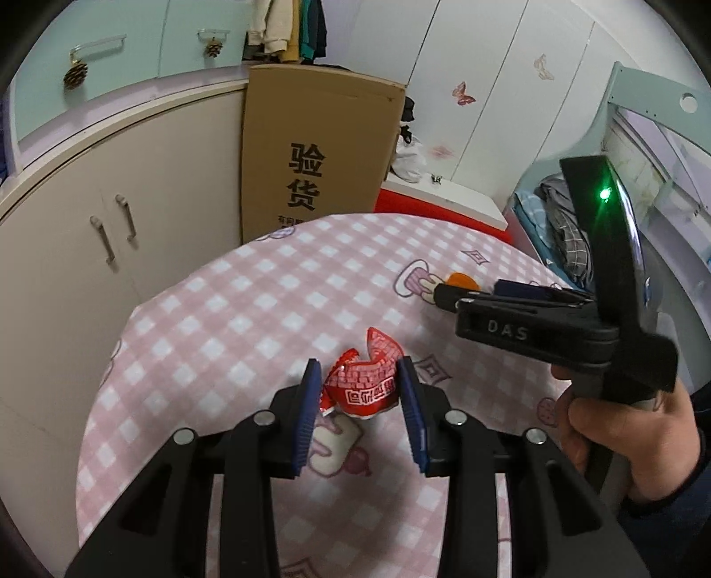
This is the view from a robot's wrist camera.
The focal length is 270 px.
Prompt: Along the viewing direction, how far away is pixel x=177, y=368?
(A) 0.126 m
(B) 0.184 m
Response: A

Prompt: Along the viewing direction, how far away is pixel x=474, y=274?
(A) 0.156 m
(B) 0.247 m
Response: B

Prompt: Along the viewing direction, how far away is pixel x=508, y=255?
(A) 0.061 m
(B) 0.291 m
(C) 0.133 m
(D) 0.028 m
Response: B

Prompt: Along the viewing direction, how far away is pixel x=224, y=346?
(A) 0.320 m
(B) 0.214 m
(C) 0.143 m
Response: C

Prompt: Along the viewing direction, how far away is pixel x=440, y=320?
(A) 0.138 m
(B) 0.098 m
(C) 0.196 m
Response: C

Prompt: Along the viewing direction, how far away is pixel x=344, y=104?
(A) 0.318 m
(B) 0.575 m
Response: B

